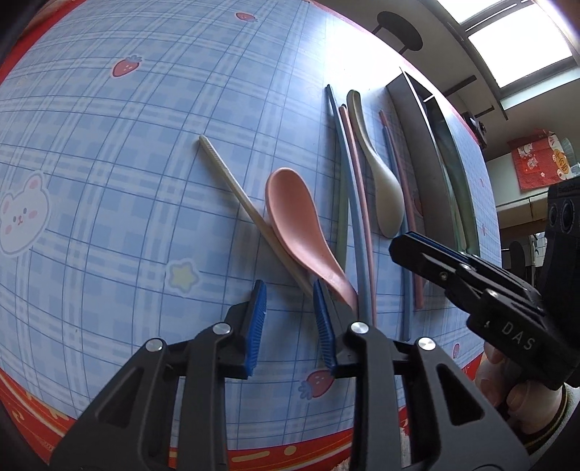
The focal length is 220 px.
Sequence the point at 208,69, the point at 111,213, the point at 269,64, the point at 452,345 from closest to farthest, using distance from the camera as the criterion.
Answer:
the point at 111,213, the point at 208,69, the point at 269,64, the point at 452,345

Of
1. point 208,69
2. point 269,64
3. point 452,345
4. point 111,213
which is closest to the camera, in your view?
point 111,213

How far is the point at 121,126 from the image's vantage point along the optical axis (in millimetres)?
105

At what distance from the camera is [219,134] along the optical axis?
0.445 feet

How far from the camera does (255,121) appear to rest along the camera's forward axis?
14.9 cm

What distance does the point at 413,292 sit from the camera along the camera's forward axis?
19.3cm

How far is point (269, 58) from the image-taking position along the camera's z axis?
0.169m

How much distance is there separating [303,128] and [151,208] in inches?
5.07

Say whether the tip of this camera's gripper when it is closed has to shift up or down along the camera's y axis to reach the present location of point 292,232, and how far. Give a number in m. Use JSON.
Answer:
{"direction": "up", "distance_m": 0.035}

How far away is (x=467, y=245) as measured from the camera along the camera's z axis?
0.230 meters

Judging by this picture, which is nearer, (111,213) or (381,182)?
(111,213)

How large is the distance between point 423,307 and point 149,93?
31.7 centimetres

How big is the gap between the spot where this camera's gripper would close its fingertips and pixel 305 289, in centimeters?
1.3

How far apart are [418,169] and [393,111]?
90 mm

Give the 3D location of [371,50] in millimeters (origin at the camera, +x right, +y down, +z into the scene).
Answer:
(145, -326, 278)

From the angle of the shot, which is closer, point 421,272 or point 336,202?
point 421,272

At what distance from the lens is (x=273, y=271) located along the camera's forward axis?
5.38 inches

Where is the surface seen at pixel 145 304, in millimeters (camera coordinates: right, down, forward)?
(-79, 39, 100)

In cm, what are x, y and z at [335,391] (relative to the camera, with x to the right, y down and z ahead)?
(3.5, 12.3, 13.9)

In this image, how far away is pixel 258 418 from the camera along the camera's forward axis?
0.111m

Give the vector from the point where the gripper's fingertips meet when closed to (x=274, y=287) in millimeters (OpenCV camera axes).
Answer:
(-9, -1, 4)

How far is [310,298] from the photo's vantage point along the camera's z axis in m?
0.140

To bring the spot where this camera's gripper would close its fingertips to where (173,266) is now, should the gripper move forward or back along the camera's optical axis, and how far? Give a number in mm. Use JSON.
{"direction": "back", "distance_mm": 19}

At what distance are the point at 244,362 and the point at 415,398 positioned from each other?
0.059 metres

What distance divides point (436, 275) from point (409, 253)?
0.94 inches

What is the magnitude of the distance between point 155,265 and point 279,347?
9.0 cm

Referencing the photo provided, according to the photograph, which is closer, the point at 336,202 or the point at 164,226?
the point at 164,226
